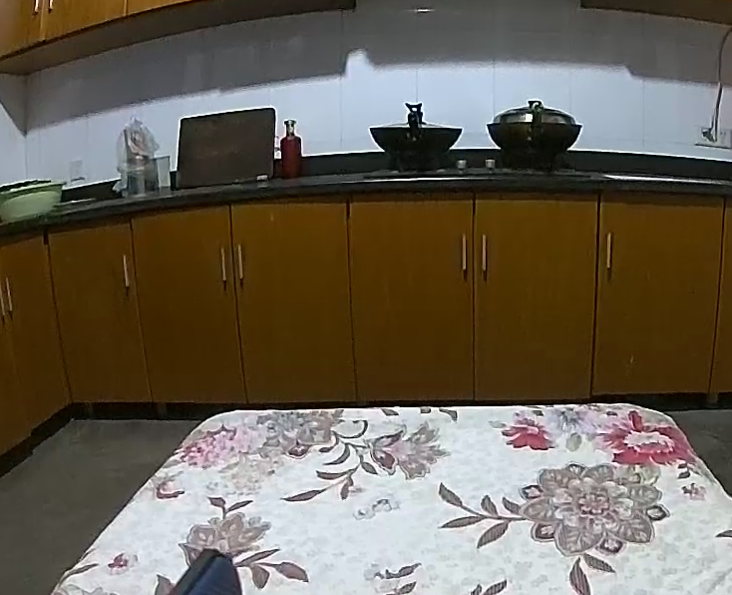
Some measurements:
Please estimate how far the surface at column 327, row 57 lies from the surface at column 549, row 320.
Answer:
1359 millimetres.
Please estimate how far the surface at column 105, row 385 lies from the surface at column 502, row 439.
Answer:
1853 millimetres.
Please estimate how far the surface at column 110, row 531 lies from the surface at column 674, row 519.
Answer:
489 millimetres.
For the surface at column 549, row 320 and the surface at column 674, row 519, how much farther from the camera is the first?
Answer:
1398 millimetres.
Please tell me the depth of the surface at column 502, row 439 as seen from the camera.
Answer:
614 millimetres.
What depth would a depth sensor at the camera report for the surface at column 327, row 57?
Answer:
2321 millimetres.
